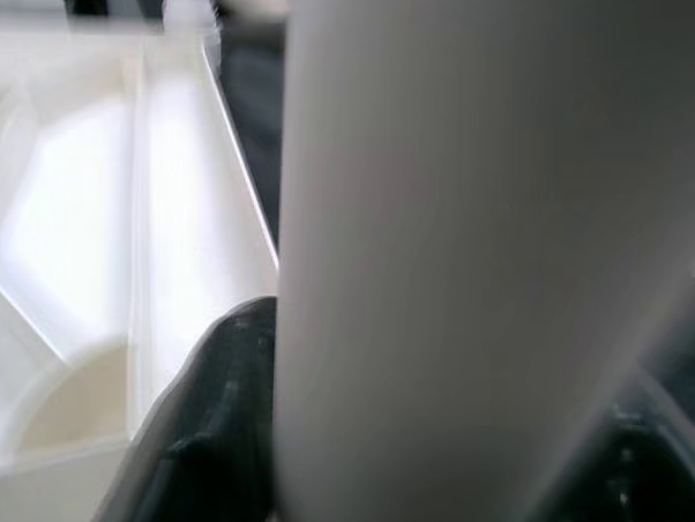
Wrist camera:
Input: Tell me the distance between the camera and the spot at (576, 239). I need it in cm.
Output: ~5.8 cm
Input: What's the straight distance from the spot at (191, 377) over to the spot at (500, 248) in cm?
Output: ~4.4 cm
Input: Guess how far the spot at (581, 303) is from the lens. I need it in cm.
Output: ~6.3 cm
